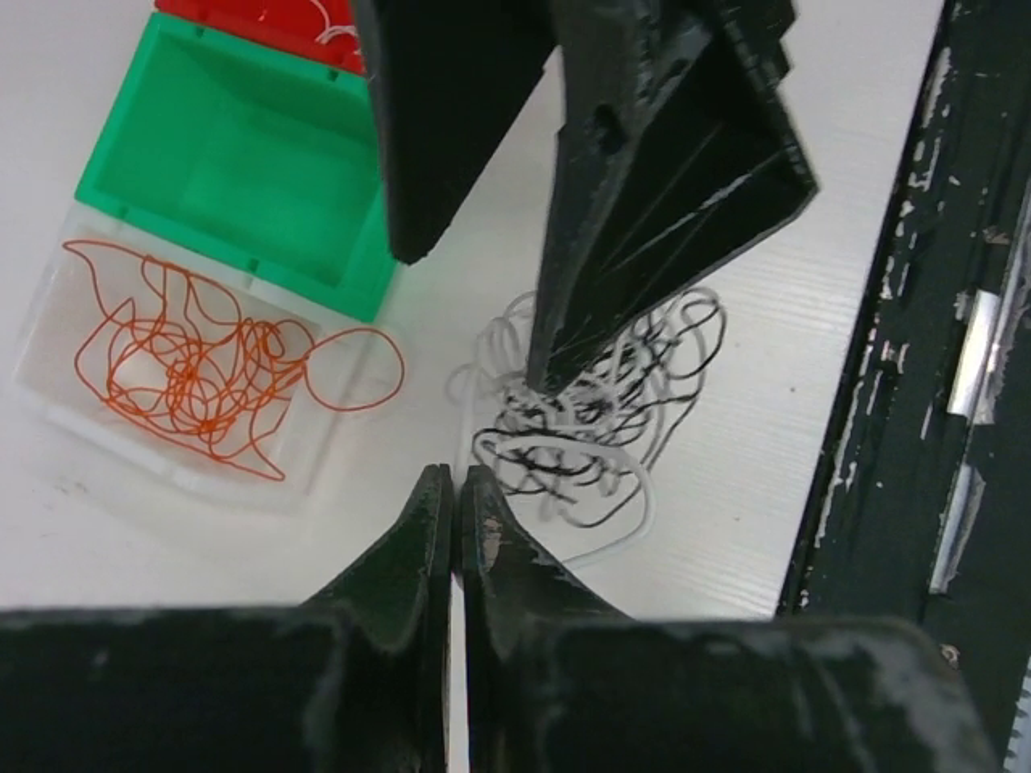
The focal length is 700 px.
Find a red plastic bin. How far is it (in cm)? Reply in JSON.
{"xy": [322, 44], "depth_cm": 37.6}
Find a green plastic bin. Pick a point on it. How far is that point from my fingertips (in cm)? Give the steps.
Where the fingertips would meet: pixel (459, 476), depth ≈ 14.9 cm
Green plastic bin: pixel (232, 168), depth ≈ 46.6 cm
Ahead = object depth − fingertip depth = 46.6 − 14.9 = 31.7 cm
Right of the fingertips ≈ -15.7 cm
Down from the fingertips ≈ -16.7 cm
Distance = √(ahead² + right² + down²) = √(31.7² + (-15.7)² + (-16.7)²) = 39.1 cm
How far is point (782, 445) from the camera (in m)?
0.394
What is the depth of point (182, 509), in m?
0.458
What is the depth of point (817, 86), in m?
0.404
